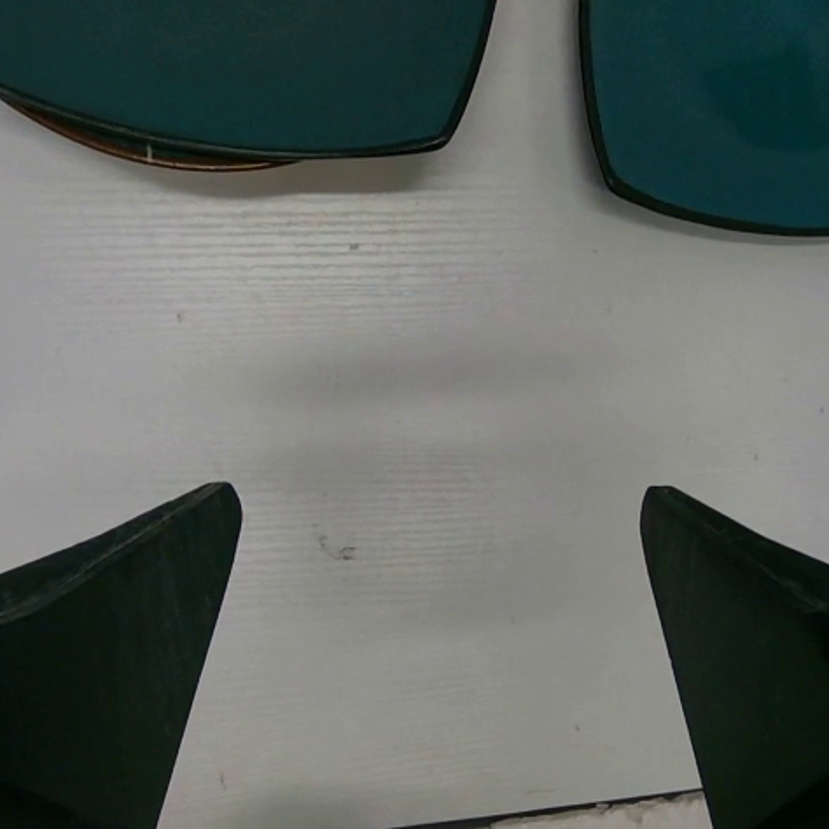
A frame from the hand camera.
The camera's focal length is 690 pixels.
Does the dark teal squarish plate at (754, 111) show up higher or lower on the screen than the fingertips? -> In the frame, the dark teal squarish plate at (754, 111) appears higher than the fingertips.
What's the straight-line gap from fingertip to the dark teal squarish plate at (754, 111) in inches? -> 9.0 inches from the fingertips.
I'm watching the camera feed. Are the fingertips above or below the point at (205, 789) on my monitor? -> In the photo, the fingertips are above the point at (205, 789).
